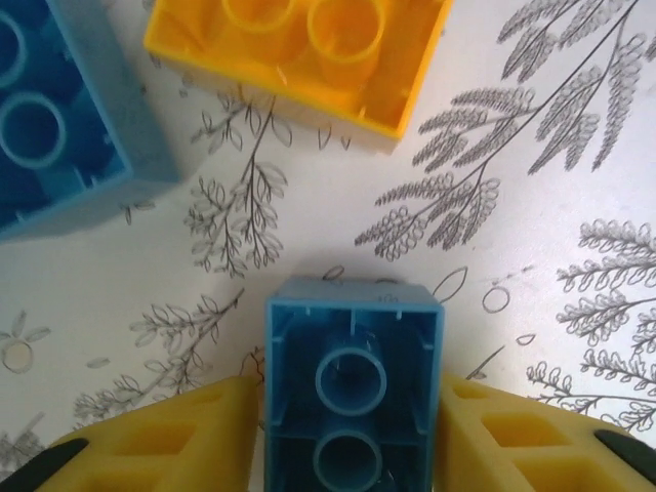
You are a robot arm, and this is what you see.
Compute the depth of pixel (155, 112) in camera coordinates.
9.2 cm.
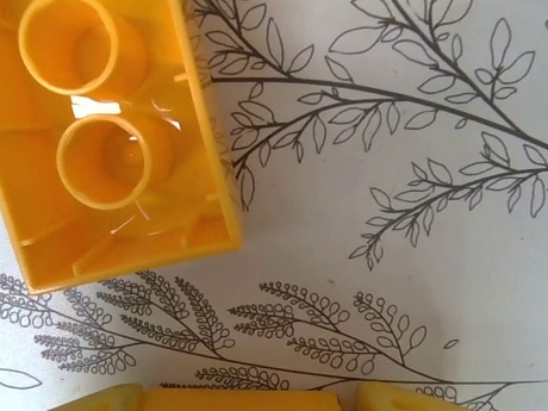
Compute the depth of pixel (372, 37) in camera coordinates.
8.2 cm.
